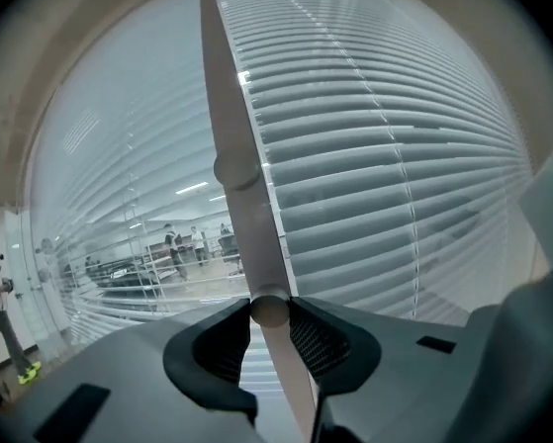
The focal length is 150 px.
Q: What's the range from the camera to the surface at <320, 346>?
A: 62mm
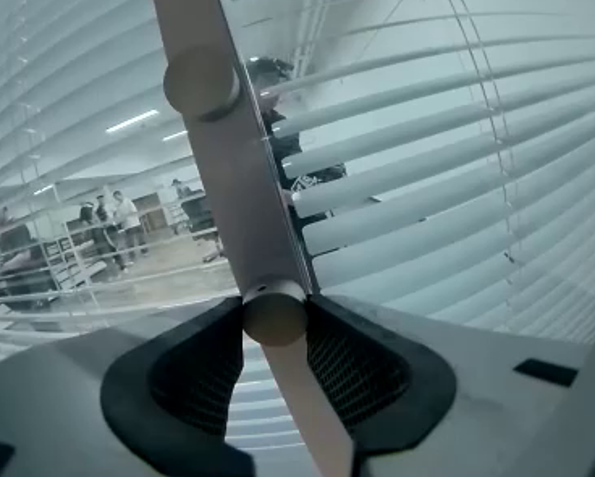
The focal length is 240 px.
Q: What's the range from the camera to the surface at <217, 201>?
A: 102mm
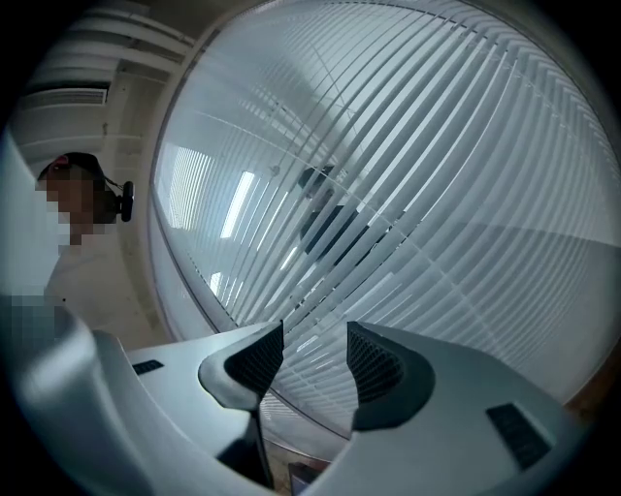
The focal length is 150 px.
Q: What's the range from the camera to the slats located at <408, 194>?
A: 143mm
